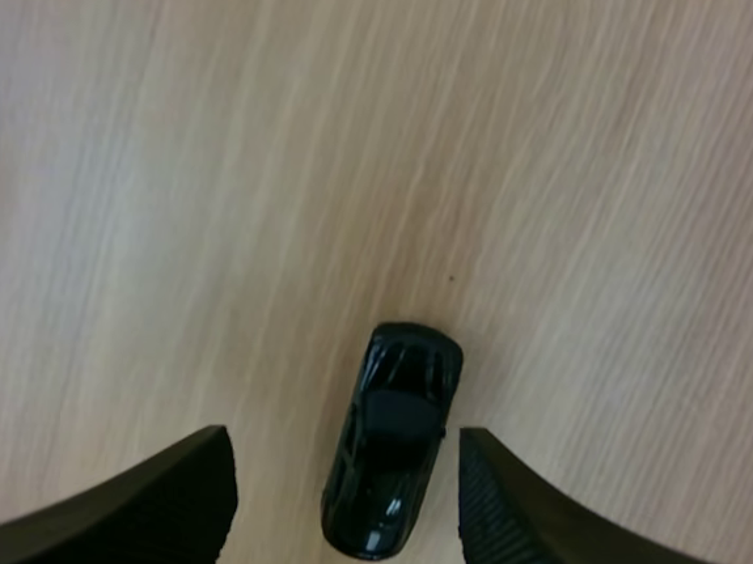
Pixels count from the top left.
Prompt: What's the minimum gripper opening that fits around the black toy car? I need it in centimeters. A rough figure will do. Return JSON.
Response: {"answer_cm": 3}

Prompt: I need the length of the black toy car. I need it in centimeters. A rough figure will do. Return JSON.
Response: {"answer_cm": 7}

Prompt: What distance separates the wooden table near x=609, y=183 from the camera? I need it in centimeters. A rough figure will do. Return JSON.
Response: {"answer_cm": 14}

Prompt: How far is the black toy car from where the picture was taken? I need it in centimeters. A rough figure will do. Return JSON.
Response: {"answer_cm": 14}

